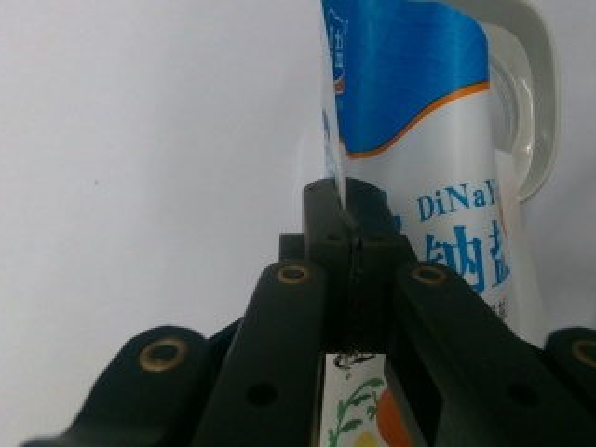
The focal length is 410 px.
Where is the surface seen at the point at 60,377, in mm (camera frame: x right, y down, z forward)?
(-161, 104, 278)

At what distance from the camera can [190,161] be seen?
26.1cm

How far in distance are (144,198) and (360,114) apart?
7.23 inches

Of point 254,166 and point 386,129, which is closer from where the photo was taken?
point 386,129

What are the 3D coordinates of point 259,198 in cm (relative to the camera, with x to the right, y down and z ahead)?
(-2.3, -1.5, 25.1)

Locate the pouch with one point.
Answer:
(419,120)

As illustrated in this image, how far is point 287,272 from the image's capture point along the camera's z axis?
82 millimetres

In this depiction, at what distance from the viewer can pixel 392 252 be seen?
0.086 meters

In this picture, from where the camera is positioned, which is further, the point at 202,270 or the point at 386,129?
the point at 202,270

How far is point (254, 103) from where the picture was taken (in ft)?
0.828

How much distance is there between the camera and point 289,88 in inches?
9.75

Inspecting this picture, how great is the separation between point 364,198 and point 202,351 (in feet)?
0.211

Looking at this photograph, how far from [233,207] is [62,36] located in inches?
6.88

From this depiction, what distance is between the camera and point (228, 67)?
0.841 ft

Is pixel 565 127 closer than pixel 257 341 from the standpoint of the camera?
No

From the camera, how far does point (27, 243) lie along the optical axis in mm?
286

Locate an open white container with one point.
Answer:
[539, 92]

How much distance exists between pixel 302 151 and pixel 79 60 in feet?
0.561

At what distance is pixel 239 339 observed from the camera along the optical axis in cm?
6.2
